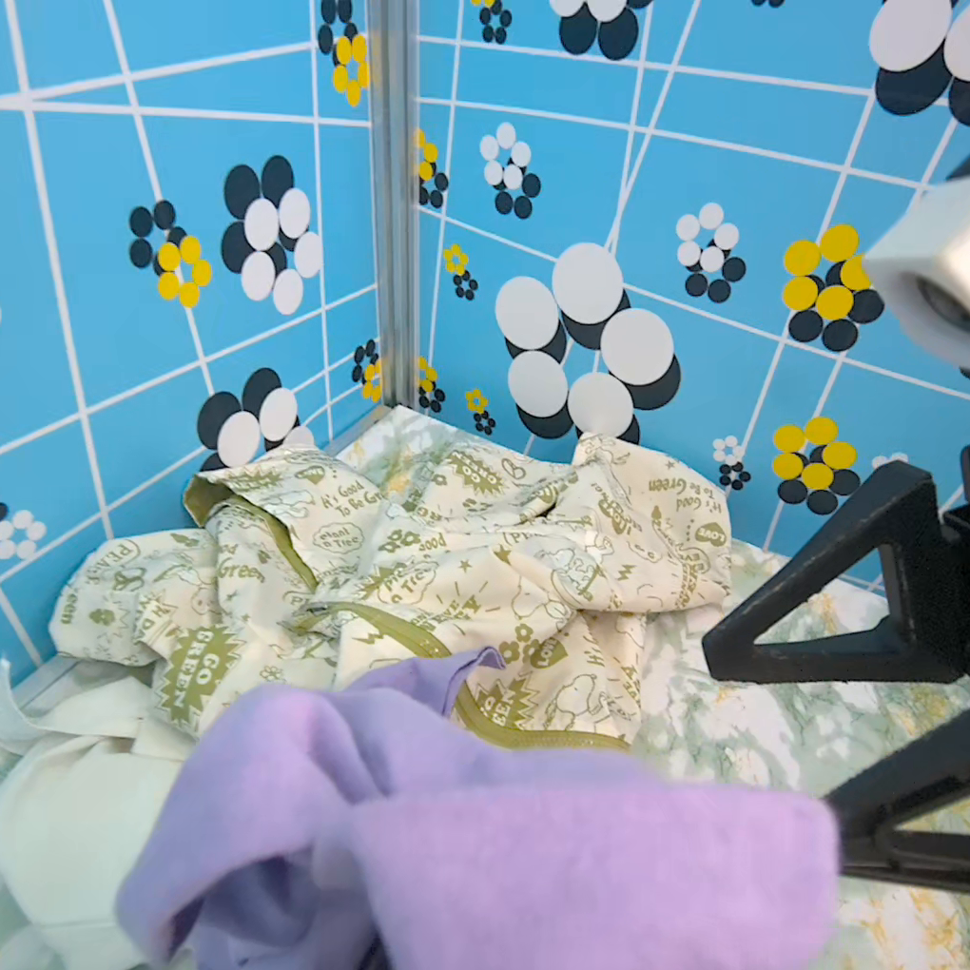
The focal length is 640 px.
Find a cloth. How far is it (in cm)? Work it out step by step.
Location: (333, 576)
Endpoints: (67, 584), (726, 593)
Size in pixels = sqrt((726 - 67)**2 + (593 - 584)**2) = 659 px
Real size ~ 54.8 cm
Distance = focal length * real size / size in pixels = 640 * 54.8 / 659 = 53.2 cm
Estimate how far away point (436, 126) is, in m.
0.66
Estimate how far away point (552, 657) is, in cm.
46.1
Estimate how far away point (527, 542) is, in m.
0.51
